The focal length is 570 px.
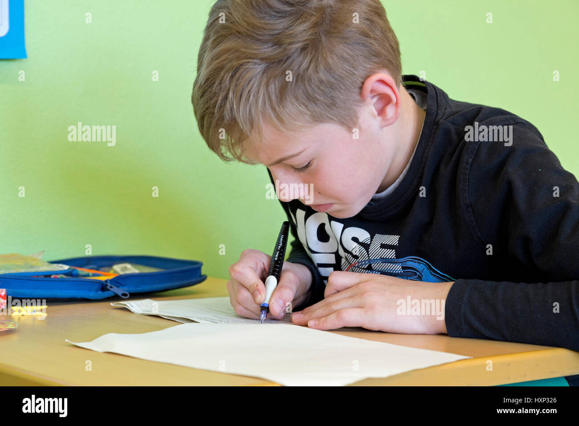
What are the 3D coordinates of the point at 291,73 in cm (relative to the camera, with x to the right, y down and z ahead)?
(0, -18, 74)

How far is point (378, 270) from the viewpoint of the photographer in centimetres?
90

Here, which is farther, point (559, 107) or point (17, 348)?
point (559, 107)

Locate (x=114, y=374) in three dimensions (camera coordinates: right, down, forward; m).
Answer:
(-0.15, 0.14, 0.49)

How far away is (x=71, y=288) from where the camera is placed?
3.12ft

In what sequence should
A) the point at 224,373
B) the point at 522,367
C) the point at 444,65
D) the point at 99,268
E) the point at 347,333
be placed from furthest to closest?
the point at 444,65 > the point at 99,268 > the point at 347,333 > the point at 522,367 > the point at 224,373

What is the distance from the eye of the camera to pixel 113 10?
1200mm

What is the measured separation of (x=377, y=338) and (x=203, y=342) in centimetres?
20

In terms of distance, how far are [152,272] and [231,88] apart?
46 cm

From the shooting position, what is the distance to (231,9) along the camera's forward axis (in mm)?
764

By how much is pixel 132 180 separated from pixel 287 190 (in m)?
0.58

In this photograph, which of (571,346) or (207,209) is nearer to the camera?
(571,346)

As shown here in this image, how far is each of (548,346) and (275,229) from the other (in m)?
0.91

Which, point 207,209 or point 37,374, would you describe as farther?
point 207,209

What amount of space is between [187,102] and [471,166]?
738 millimetres

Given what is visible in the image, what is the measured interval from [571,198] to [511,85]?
3.86 feet

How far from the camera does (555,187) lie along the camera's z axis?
0.69 metres

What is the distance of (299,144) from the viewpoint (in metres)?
0.75

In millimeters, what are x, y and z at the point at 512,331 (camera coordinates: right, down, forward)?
(258, 137, 664)

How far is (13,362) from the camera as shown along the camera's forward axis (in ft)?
1.80

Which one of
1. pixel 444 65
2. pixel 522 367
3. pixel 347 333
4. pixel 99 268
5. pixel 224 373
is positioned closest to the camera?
pixel 224 373

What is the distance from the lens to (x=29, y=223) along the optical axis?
1150mm

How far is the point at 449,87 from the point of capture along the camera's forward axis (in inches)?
65.6
